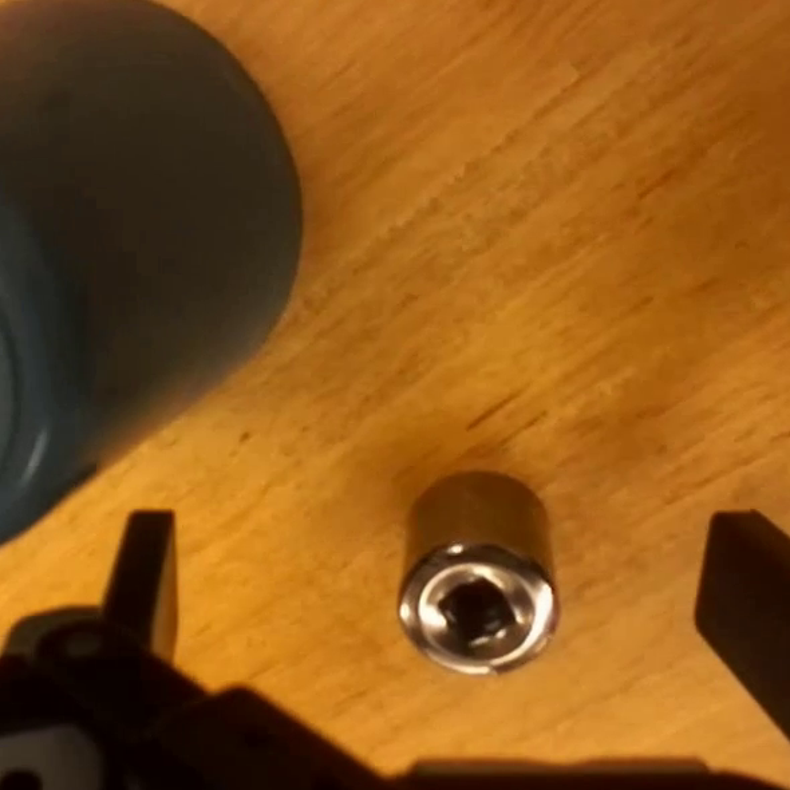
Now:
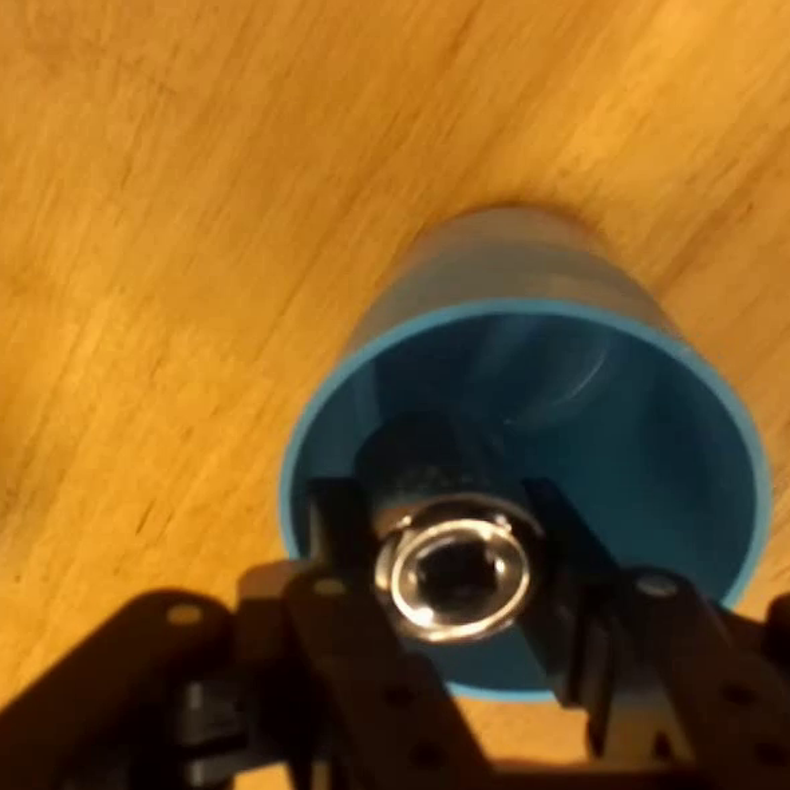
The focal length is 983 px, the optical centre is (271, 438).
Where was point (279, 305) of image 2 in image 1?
out of view
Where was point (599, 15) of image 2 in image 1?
out of view
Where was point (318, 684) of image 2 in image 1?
on the gripper
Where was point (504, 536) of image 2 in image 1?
moved
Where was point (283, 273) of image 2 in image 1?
out of view
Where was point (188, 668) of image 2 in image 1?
on the gripper
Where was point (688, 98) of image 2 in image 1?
out of view
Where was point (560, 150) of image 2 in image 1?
out of view
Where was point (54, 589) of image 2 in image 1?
[290, 470]
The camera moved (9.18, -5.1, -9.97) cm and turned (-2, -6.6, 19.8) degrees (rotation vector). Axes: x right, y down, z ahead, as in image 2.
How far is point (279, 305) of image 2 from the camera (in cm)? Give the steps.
Same point in image 1: out of view, so can't triangulate
Estimated depth ≈ 23.8 cm
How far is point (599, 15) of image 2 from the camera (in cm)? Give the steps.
Same point in image 1: out of view, so can't triangulate
Estimated depth ≈ 19.7 cm
